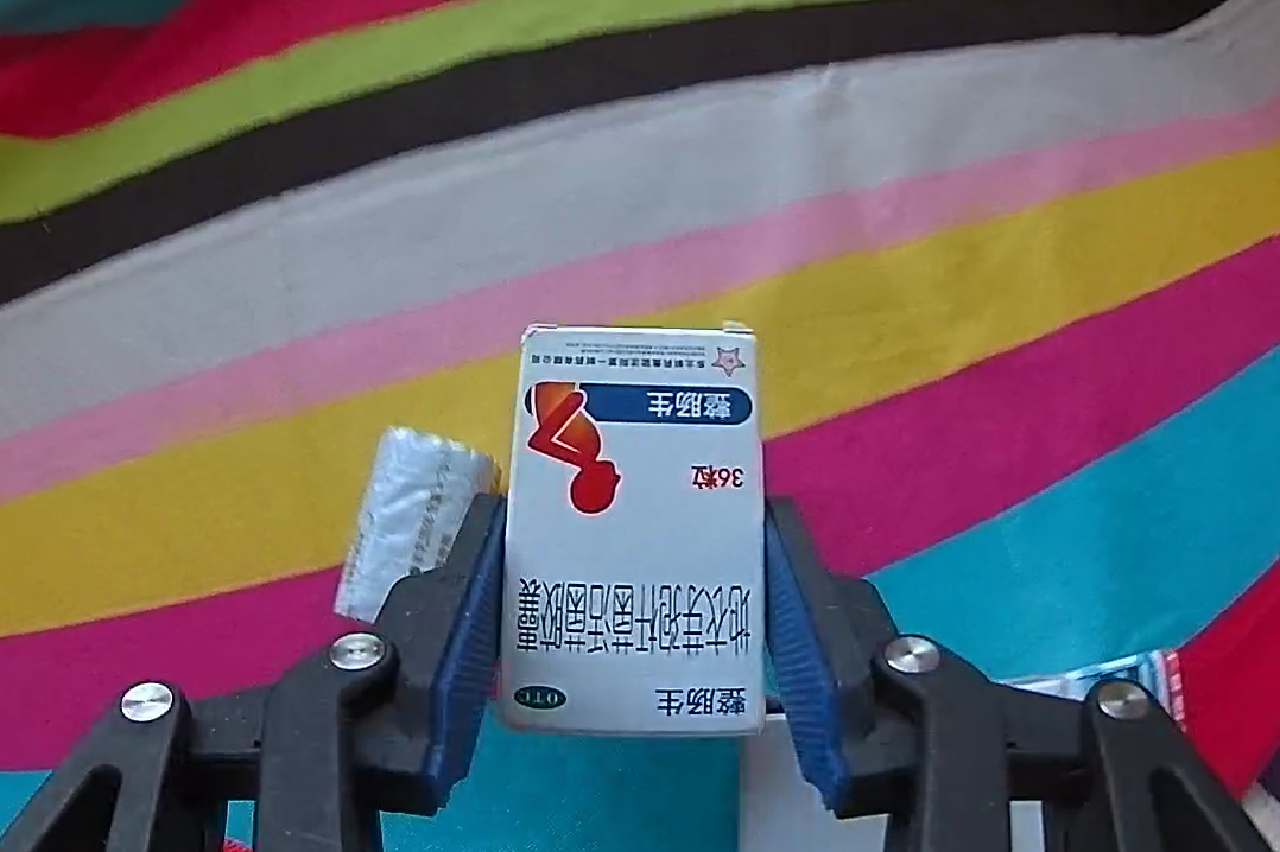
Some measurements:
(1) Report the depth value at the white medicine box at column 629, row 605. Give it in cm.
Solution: 10.3 cm.
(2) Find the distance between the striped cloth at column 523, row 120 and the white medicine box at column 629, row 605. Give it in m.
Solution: 0.173 m.
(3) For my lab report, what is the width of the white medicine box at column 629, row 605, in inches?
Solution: 1.5 in.
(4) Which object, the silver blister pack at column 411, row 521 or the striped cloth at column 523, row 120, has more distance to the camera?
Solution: The striped cloth.
